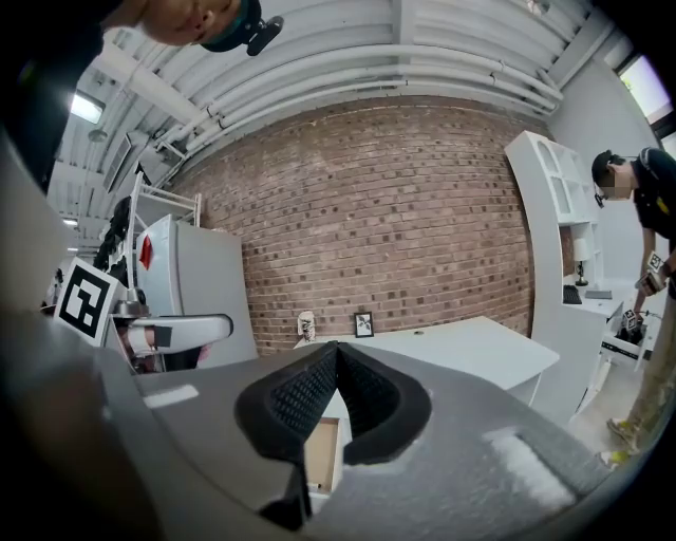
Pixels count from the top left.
point (427, 286) range from camera (m) ... 0.90
depth of point (269, 161) (m) ... 1.06
depth reading for point (199, 331) (m) ... 0.12
